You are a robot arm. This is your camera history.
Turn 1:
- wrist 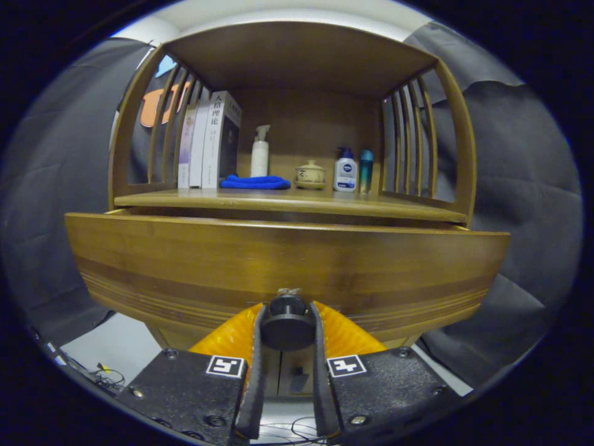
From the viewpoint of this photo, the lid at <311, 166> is 47.5 cm away.
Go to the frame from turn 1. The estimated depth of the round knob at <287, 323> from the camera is 9.9 cm.
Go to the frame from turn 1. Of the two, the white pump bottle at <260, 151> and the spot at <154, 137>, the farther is the white pump bottle at <260, 151>.
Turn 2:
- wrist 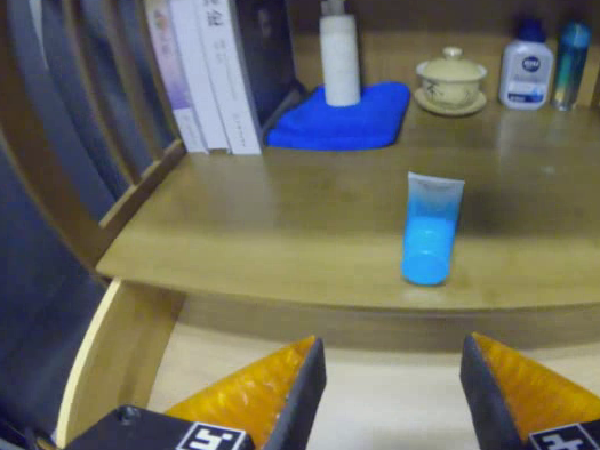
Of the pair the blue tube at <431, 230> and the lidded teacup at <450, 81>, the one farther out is the lidded teacup.
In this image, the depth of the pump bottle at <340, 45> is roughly 37.7 cm.
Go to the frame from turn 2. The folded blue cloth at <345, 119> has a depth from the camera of 38.4 cm.
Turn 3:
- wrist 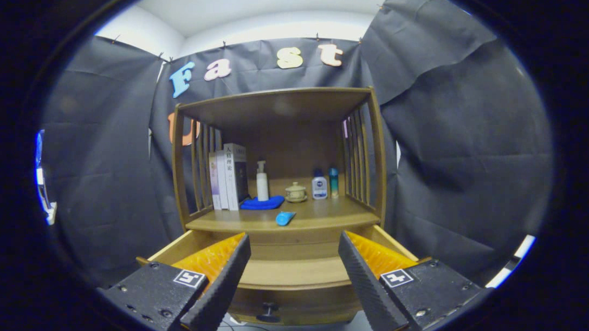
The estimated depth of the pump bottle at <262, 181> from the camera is 69.5 cm.
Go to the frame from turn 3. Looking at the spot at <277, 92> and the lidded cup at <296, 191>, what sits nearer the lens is the spot at <277, 92>.
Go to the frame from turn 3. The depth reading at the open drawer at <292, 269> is 35.7 cm.
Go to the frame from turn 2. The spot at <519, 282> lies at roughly 20.3 cm from the camera.
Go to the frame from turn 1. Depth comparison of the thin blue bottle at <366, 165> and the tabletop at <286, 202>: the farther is the thin blue bottle.
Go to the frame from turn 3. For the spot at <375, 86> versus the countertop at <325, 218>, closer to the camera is the countertop at <325, 218>.
